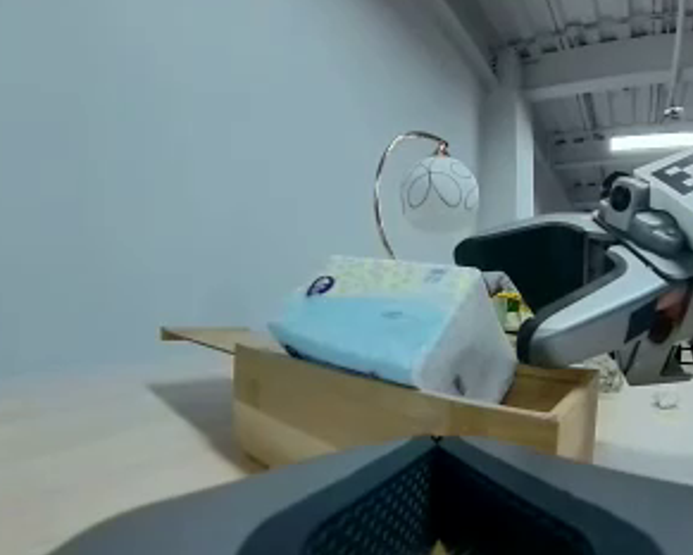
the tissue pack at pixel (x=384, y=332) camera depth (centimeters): 19
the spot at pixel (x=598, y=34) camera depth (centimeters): 205
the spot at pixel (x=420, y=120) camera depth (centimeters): 183
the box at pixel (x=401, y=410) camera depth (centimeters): 16
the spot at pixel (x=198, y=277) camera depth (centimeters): 104
